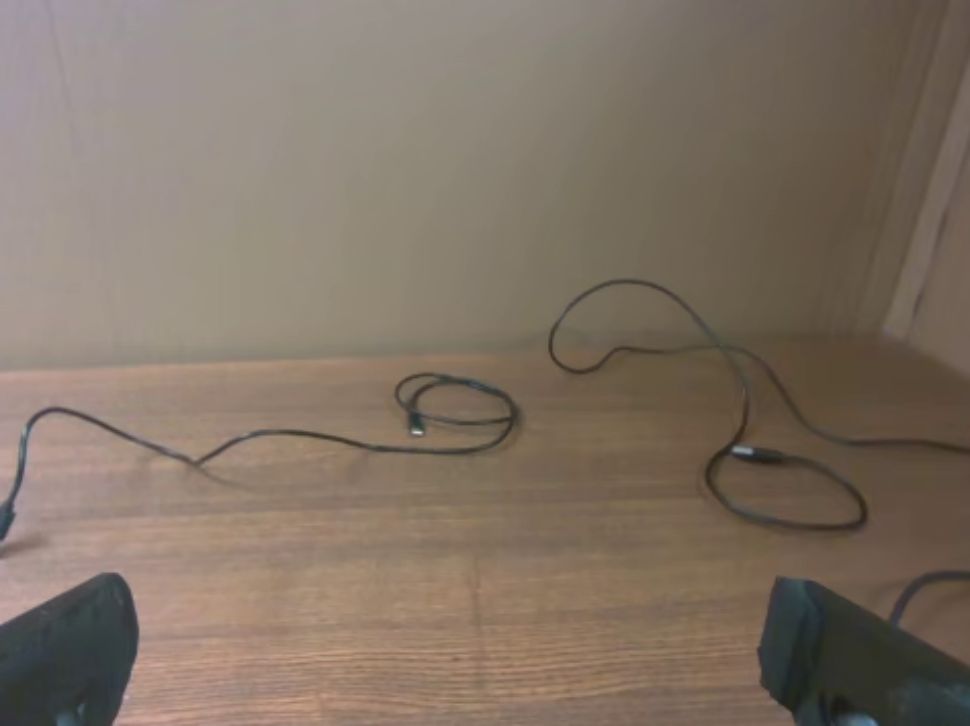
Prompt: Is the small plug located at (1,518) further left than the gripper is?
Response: yes

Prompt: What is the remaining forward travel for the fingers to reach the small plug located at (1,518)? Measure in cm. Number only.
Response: 23.6

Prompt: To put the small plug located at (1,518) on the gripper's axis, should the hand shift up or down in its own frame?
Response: down

